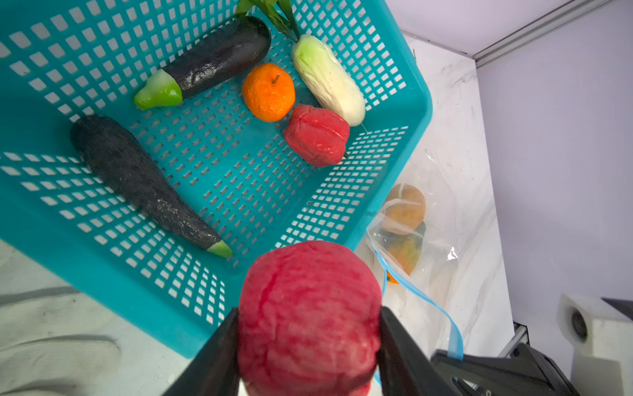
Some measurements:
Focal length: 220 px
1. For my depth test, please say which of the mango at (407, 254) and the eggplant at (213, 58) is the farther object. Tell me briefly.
The mango sits farther back.
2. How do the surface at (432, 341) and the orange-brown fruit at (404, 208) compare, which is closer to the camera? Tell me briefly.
That's the orange-brown fruit at (404, 208).
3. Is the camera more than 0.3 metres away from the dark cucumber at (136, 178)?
No
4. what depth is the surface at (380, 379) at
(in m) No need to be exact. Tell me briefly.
Maybe 0.08 metres.
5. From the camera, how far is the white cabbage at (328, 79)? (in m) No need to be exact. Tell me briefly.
The white cabbage at (328, 79) sits about 0.28 metres away.
